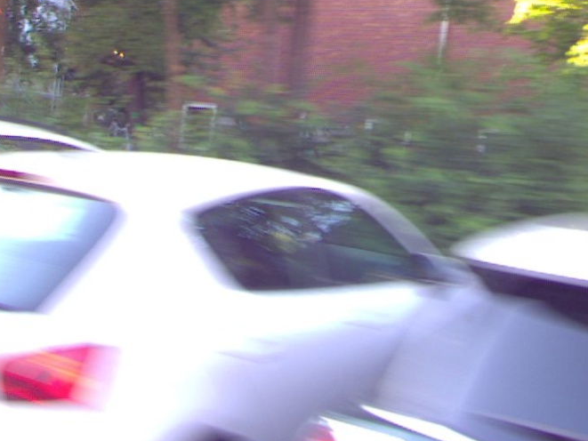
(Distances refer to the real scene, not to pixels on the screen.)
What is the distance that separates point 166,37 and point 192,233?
851 cm

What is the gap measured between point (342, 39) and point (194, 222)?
83.7ft

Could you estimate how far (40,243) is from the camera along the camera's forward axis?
278 centimetres

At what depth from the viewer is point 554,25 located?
65.9ft

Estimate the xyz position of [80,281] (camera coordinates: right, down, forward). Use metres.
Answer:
(-1.03, 0.28, 4.30)

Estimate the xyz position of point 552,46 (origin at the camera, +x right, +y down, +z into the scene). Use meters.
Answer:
(6.50, -4.21, 21.77)

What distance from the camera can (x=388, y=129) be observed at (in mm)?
8097

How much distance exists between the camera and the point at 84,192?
9.34ft

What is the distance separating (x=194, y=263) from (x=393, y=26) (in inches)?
978

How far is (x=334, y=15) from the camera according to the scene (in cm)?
2788

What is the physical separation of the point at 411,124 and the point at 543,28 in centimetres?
1404

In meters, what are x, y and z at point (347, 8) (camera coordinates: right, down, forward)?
(1.68, -6.49, 27.65)

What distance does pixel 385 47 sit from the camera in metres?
26.9

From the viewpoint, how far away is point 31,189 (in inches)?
115

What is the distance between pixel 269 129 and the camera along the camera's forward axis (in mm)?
8676

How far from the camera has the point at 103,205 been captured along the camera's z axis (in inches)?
107
